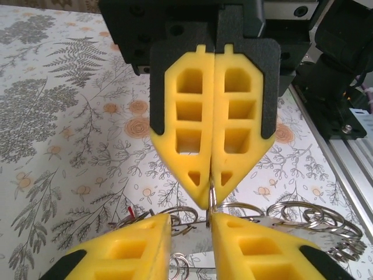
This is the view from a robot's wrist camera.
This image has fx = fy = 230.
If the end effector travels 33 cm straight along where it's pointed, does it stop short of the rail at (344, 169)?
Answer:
no
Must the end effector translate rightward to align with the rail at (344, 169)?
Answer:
yes
